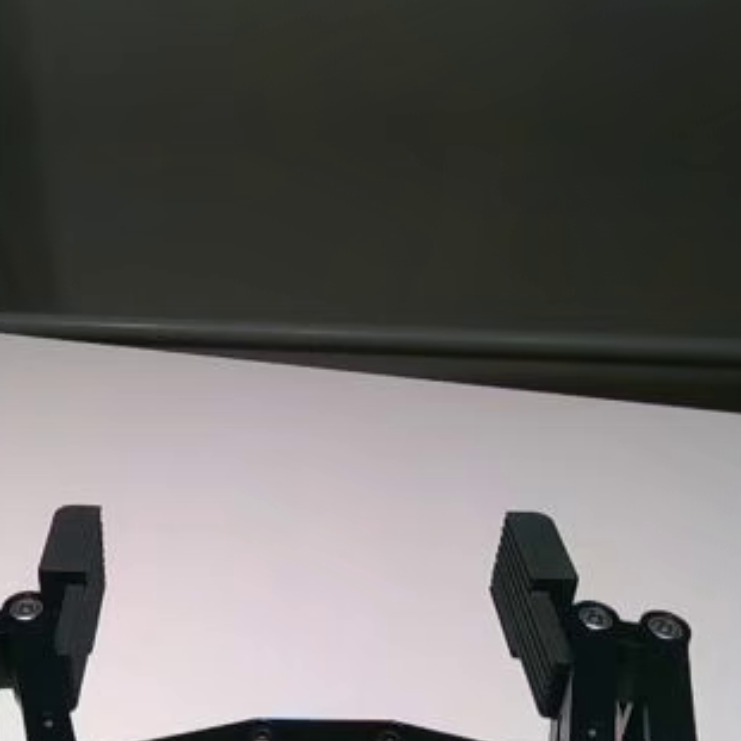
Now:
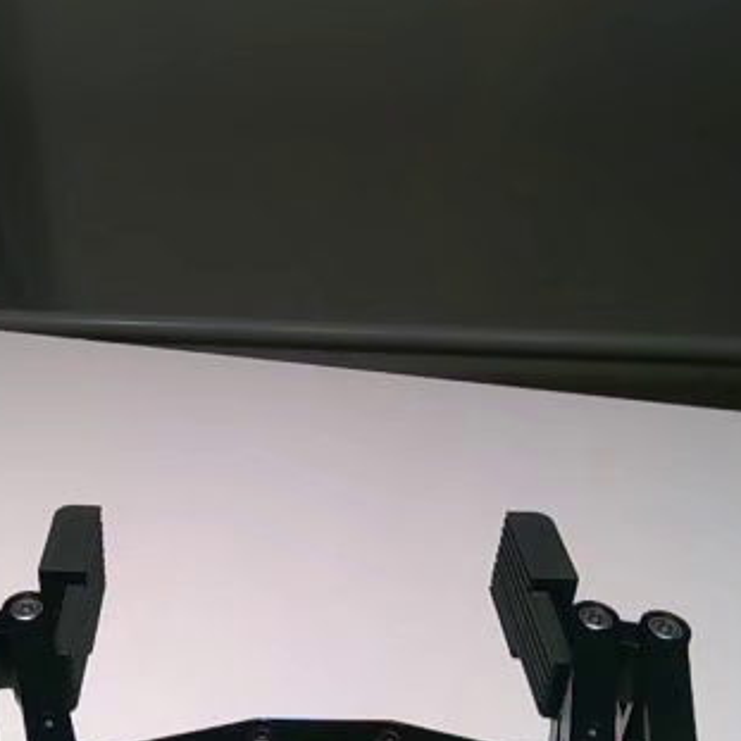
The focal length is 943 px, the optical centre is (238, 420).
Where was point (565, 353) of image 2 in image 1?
[564, 356]
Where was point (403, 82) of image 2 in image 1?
[402, 85]
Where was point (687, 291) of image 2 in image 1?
[685, 294]
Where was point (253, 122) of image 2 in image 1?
[252, 125]
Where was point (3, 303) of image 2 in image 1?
[2, 306]
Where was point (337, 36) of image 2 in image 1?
[335, 40]
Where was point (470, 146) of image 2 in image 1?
[468, 149]
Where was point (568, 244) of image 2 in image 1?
[566, 247]
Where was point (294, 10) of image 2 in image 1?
[292, 14]
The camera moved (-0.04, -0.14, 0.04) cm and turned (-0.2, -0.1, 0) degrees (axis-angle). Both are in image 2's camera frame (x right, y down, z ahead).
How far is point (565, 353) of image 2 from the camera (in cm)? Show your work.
In image 1: (564, 356)
Lens distortion: small
Corrected for the turn = (564, 356) rotated by (0.2, 0.1, 0) degrees = (566, 353)
Parallax in x = 566 - 565 = 1 px, too small to triangulate
Estimated depth ~ 76.3 cm
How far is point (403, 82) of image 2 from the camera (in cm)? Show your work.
In image 1: (402, 85)
Lens distortion: small
Corrected for the turn = (402, 85) rotated by (0.2, 0.1, 0) degrees = (404, 81)
Parallax in x = 404 - 403 = 1 px, too small to triangulate
Estimated depth ~ 84.0 cm
